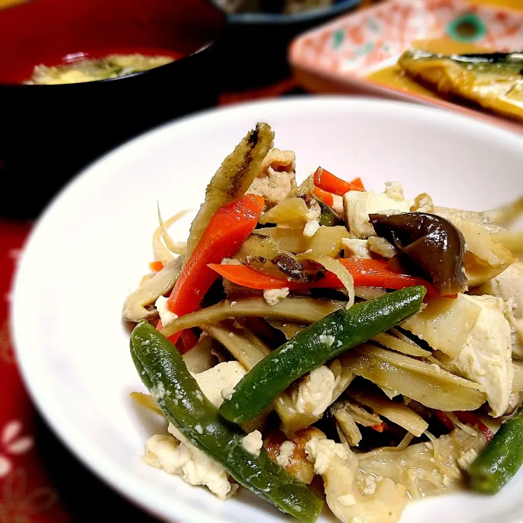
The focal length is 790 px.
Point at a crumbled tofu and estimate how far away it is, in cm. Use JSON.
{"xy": [489, 353], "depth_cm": 18.3}
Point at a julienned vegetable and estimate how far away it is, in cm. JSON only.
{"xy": [331, 280], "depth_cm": 18.1}
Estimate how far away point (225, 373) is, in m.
0.18
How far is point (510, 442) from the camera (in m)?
0.18
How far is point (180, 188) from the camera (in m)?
0.25
